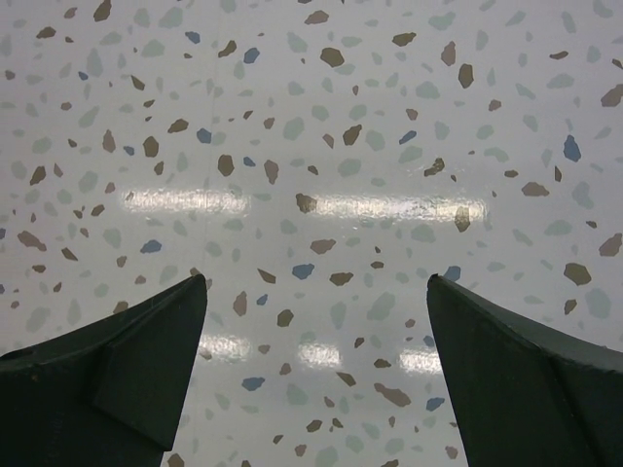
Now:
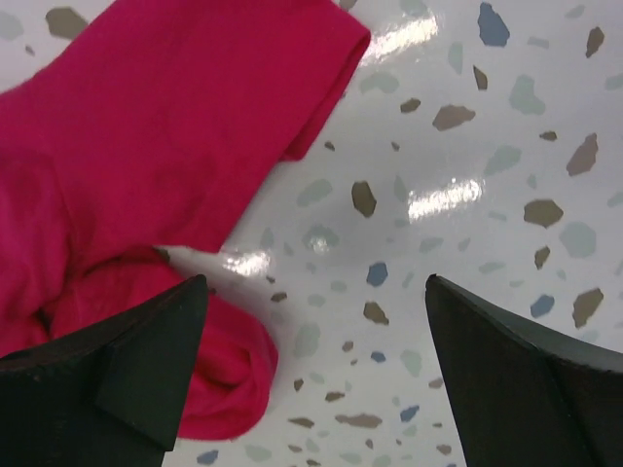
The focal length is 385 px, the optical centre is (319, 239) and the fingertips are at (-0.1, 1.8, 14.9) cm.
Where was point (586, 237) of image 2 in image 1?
[604, 304]
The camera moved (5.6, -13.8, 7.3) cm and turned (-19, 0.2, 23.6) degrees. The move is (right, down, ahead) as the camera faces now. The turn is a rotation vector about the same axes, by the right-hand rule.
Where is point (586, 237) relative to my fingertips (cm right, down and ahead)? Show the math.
Same point in image 1: (604, 304)
Lens distortion: small
Corrected for the turn = (604, 304) rotated by (19, -0.2, -23.6) degrees = (592, 53)
Shift in y = 53 − 237 = -184 px
Pixels from centre = 53 − 239 = -186 px
Depth = (focal length × move down − pixels from centre × move ahead) / shift = (385 × (-13.8) − (-186) × 7.3) / (-184) = (-5313 − (-1357.8)) / (-184) = -3955.2 / (-184) = 21.5 cm
Right of the camera ≈ 15.2 cm
Down from the camera ≈ -0.1 cm
Offset = (right, down, depth) − fingertips = (15.2, -0.1, 21.5) − (-0.1, 1.8, 14.9) = (15.3, -1.9, 6.6) cm
Between the fingers? no
